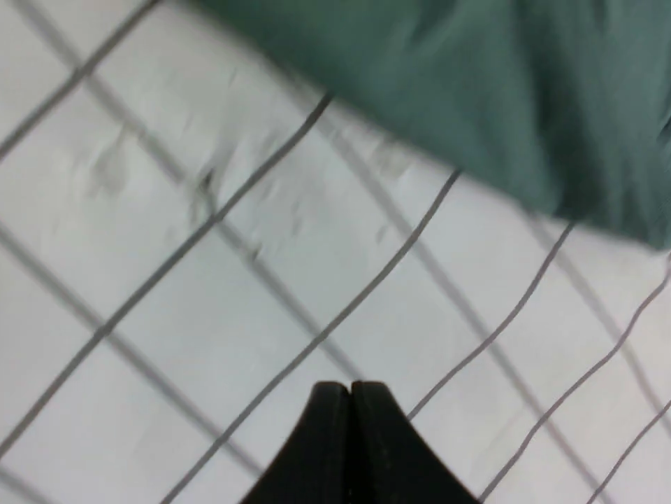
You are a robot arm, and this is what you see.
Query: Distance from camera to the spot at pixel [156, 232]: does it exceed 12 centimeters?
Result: yes
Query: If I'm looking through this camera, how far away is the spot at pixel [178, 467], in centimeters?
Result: Along the camera's viewing axis, the spot at pixel [178, 467] is 19.7 centimeters out.
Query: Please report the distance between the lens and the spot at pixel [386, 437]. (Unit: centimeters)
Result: The spot at pixel [386, 437] sits 9.1 centimeters from the camera.
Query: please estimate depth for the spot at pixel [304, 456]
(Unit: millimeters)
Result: The distance from the camera to the spot at pixel [304, 456] is 86 millimeters.
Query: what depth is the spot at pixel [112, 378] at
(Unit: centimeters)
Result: From the viewpoint of this photo, the spot at pixel [112, 378] is 18.5 centimeters away.
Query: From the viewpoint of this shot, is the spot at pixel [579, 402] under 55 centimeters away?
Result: yes
